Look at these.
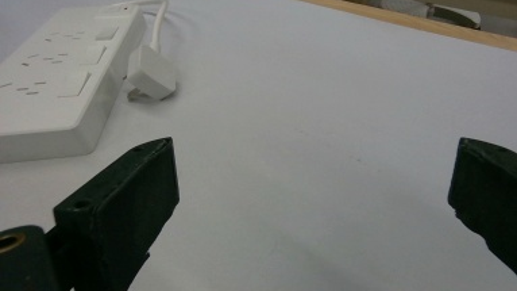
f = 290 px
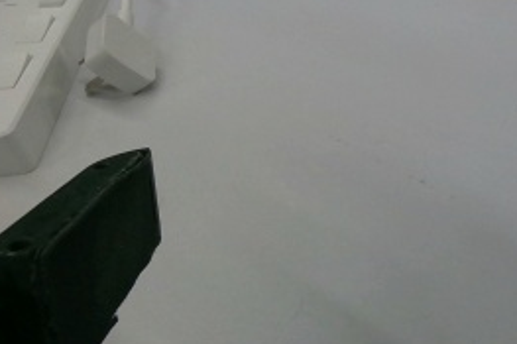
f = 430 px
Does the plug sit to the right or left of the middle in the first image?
left
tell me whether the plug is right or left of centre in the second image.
left
